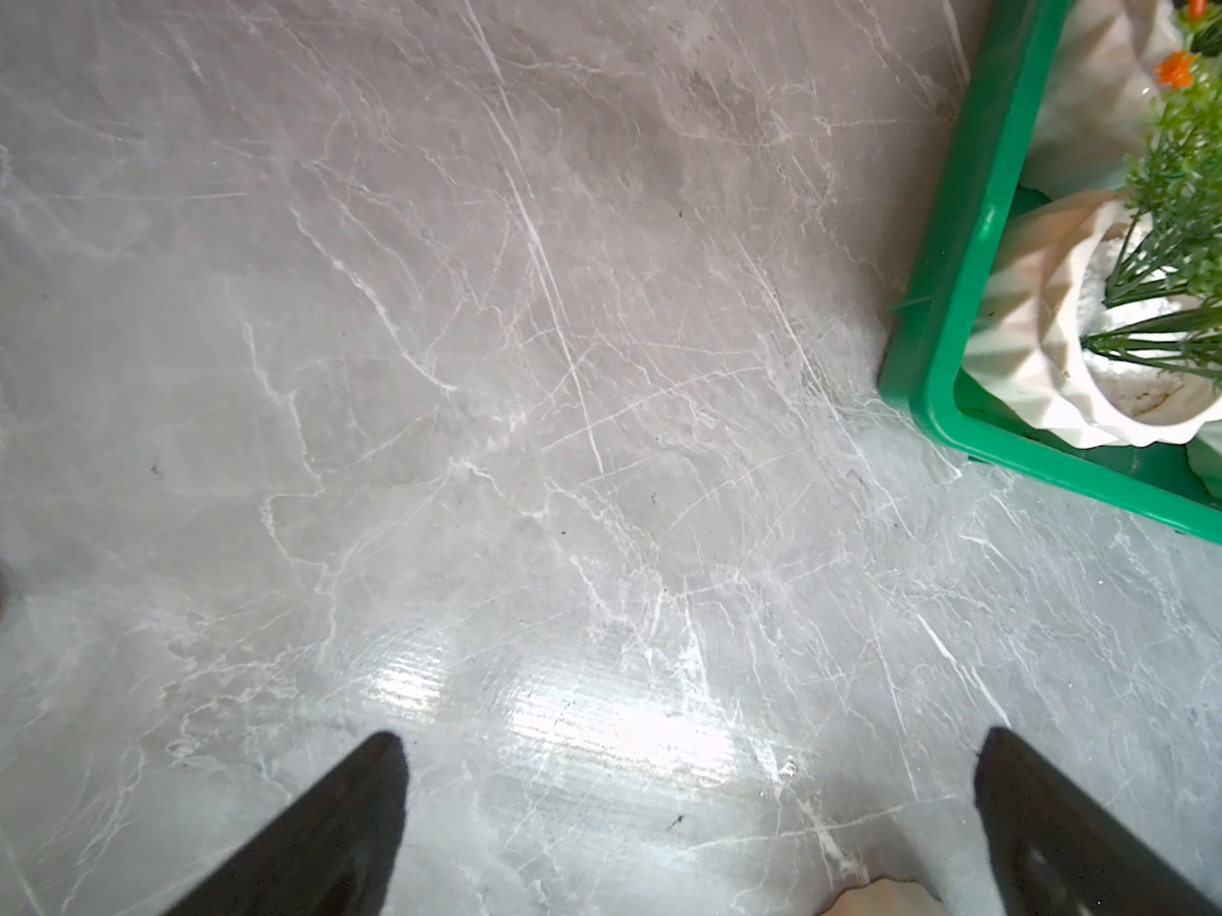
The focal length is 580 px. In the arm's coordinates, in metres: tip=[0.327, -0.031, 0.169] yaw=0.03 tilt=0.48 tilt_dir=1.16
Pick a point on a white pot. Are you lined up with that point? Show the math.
White pot: pixel (1122, 35)
Where the gripper would land: (618, 545)
Error right in the image ≈ 0.169 m
Error up in the image ≈ 0.173 m
Image right, in the arm's axes = (cos(yaw), sin(yaw)) = (cos(0.03), sin(0.03)) = (1.000, 0.030)
Image up, in the arm's axes = (-sin(yaw), cos(yaw)) = (-0.030, 1.000)
Move = error right × image right + error up × image up = 0.169 × (1.000, 0.030) + 0.173 × (-0.030, 1.000) = (0.164, 0.178) m
New position = tip + move = (0.327, -0.031) + (0.164, 0.178) = (0.491, 0.147) m
Distance to move = √(0.164² + 0.178²) = 0.242 m
Lined up (within 0.02 m)? 0.242 ≥ 0.02, so no
